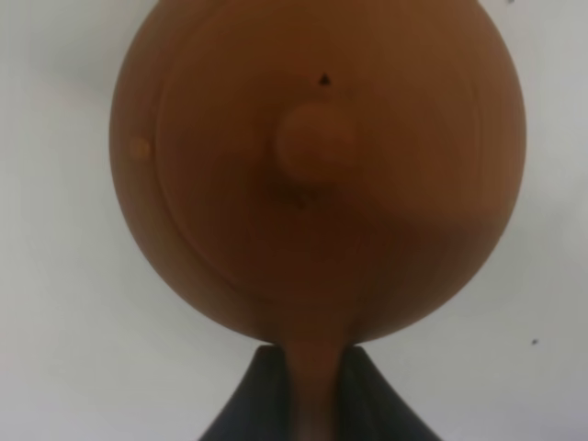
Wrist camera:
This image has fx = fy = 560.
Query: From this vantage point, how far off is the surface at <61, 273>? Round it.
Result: Roughly 0.25 meters from the viewpoint.
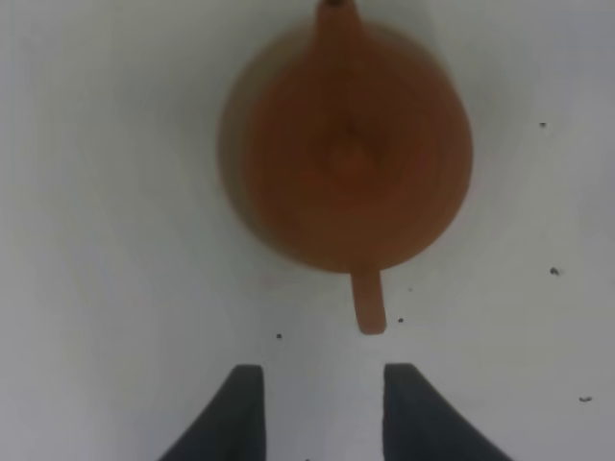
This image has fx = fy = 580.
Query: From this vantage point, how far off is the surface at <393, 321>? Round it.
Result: Roughly 0.29 meters from the viewpoint.
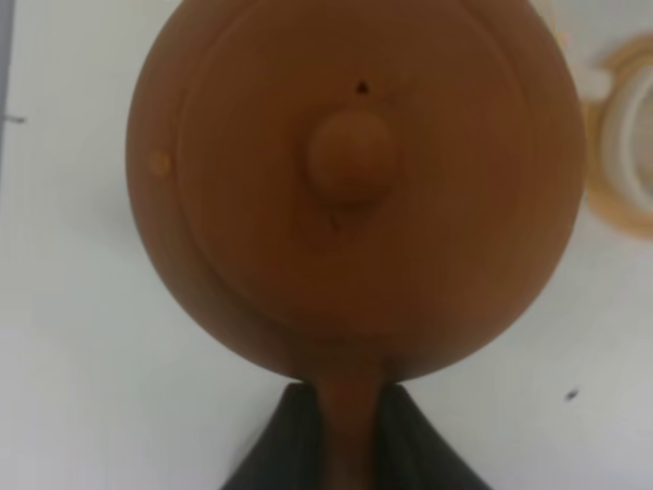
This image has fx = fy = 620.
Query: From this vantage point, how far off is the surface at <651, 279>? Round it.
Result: Roughly 0.21 meters from the viewpoint.
